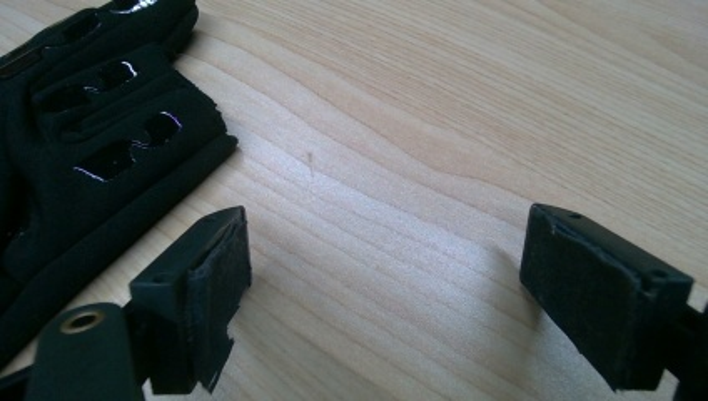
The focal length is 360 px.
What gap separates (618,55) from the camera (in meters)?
0.149

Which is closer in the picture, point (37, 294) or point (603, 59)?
point (37, 294)

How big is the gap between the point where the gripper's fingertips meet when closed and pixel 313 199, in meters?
0.023

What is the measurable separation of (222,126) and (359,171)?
48mm

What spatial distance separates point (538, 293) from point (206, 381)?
0.074 m

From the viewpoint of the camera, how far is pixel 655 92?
5.49 inches

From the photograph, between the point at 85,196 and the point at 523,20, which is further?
the point at 523,20

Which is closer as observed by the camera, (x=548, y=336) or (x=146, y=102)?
(x=548, y=336)

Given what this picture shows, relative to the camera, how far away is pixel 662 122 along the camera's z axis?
0.434 ft

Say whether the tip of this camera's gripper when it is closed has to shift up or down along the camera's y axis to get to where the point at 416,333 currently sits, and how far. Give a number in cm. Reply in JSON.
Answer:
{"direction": "down", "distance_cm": 2.9}

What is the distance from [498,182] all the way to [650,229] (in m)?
0.047

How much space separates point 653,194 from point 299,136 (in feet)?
0.391

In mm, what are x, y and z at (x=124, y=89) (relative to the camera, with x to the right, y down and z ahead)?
(-76, -37, 120)

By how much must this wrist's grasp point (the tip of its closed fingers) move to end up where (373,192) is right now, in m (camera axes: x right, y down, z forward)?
(-0.002, -0.009, 0.005)

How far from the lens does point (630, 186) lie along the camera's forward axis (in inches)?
4.68

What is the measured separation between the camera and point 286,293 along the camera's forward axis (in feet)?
0.331

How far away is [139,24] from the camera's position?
13.2 cm

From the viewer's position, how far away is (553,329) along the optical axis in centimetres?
9.7

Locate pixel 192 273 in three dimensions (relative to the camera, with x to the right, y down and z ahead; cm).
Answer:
(-2.8, 1.3, 6.3)

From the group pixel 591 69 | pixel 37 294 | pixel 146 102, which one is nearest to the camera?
pixel 37 294

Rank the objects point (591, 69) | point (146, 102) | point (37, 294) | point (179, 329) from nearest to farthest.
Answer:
point (179, 329)
point (37, 294)
point (146, 102)
point (591, 69)

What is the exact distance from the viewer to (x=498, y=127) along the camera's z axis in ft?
0.429

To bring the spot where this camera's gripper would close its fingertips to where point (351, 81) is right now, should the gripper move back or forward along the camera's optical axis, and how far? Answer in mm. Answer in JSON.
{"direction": "forward", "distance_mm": 29}

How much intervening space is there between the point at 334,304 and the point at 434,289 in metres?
0.028

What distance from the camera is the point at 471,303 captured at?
10.0 cm

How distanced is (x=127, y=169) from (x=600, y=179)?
149 mm

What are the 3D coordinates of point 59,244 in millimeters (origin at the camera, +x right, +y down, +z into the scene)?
(-79, 12, 96)
